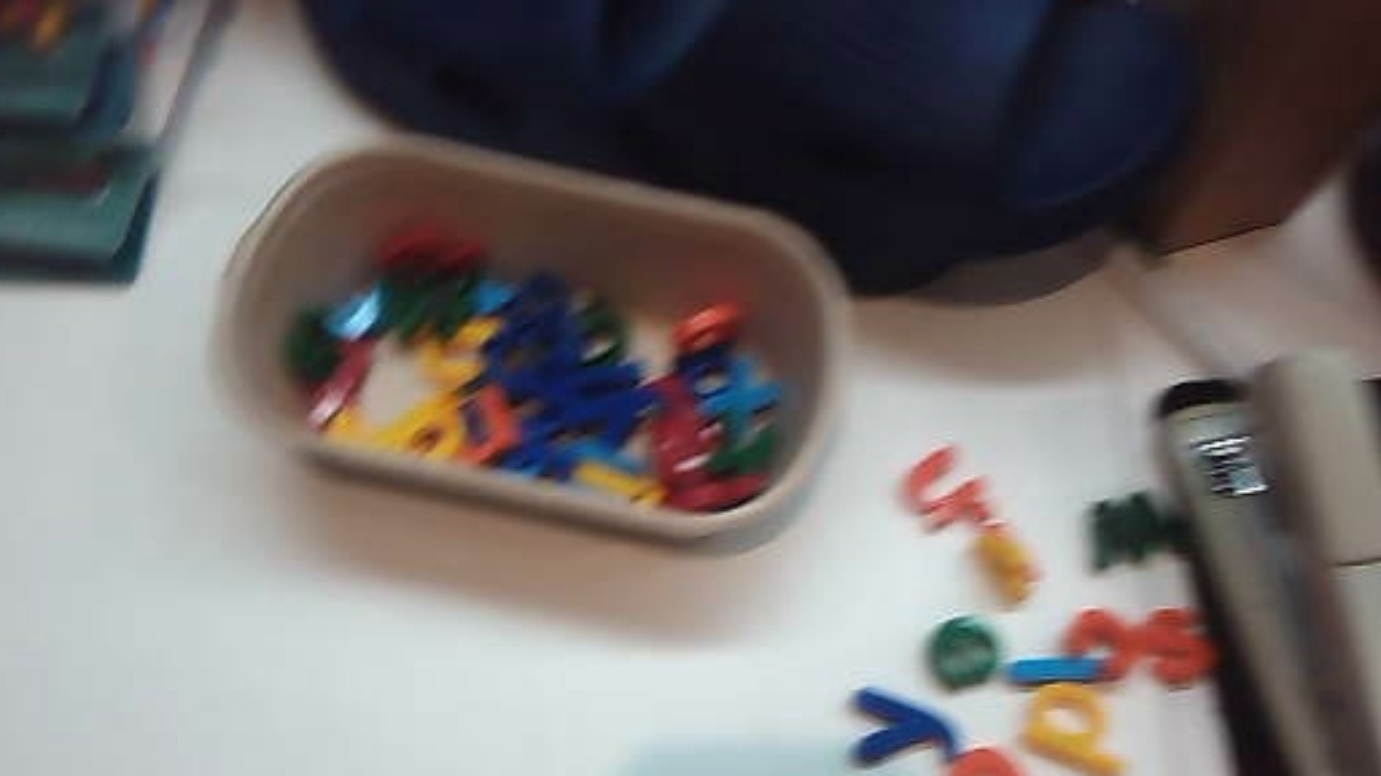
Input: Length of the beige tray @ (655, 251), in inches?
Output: Looks like 7.5in.
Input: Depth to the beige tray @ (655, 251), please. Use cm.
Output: About 41.3cm.
